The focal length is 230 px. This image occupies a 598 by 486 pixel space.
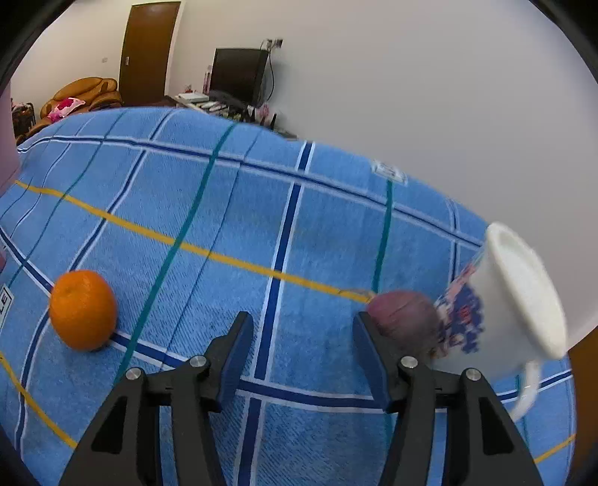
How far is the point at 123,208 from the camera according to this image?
0.145 metres

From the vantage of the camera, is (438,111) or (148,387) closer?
(148,387)

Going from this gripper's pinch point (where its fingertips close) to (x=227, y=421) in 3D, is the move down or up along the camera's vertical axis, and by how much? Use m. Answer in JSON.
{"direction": "down", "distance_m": 0.043}

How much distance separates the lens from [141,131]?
16.3 centimetres

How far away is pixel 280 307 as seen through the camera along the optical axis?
0.459ft

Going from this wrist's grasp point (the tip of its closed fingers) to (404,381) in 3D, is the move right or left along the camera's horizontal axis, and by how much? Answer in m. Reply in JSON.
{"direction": "right", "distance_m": 0.036}

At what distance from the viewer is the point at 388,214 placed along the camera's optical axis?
0.175 meters

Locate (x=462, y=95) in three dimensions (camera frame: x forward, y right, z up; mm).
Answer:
(580, 655, 658)

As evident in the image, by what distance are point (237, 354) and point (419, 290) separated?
153mm

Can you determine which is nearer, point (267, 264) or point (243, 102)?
point (267, 264)

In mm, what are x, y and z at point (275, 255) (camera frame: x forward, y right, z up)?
(164, -19, 1)

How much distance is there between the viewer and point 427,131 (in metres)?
0.779

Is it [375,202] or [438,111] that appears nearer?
[375,202]

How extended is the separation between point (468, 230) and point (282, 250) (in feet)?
0.614

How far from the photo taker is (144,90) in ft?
7.879

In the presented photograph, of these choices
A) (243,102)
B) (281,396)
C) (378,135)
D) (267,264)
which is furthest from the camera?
(243,102)

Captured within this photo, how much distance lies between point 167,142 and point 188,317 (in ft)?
0.516

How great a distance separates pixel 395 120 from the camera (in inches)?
33.84

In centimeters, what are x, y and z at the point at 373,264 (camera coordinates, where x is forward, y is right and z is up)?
(17.3, 5.6, -0.5)

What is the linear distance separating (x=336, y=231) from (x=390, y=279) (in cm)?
5.7

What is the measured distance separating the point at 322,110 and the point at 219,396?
1364 mm

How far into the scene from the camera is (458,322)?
0.104 meters

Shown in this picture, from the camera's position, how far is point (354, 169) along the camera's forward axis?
0.180 meters

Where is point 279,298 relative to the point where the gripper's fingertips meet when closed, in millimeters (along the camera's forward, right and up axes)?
(15, -15, 10)

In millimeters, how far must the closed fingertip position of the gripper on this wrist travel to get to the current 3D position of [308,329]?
9

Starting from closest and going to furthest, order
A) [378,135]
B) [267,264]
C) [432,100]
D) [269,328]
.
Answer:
[269,328]
[267,264]
[432,100]
[378,135]

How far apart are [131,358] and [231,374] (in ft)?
0.214
